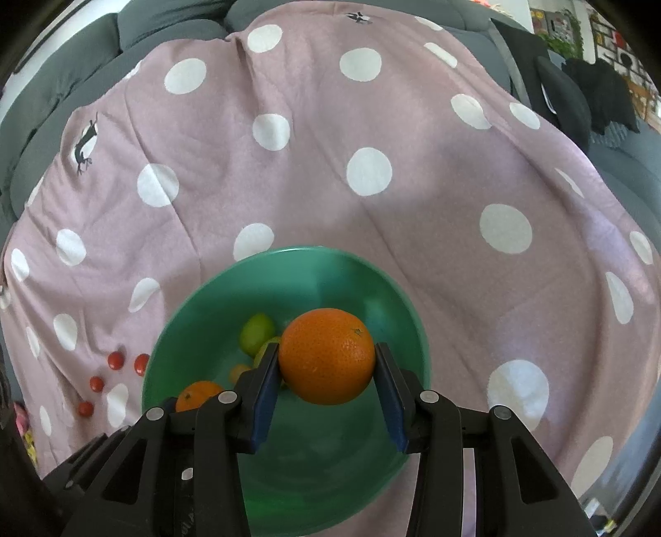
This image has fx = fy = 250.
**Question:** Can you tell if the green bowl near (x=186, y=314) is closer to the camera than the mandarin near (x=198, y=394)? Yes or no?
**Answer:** no

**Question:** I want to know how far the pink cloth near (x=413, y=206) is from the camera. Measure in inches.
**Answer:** 11.6 in

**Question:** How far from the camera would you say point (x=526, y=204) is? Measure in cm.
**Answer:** 23.3 cm

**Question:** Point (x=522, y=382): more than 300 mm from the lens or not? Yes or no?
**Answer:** no

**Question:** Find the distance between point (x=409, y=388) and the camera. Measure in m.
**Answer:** 0.083 m

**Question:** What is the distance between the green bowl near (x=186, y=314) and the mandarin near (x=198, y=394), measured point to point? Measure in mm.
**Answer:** 88 mm

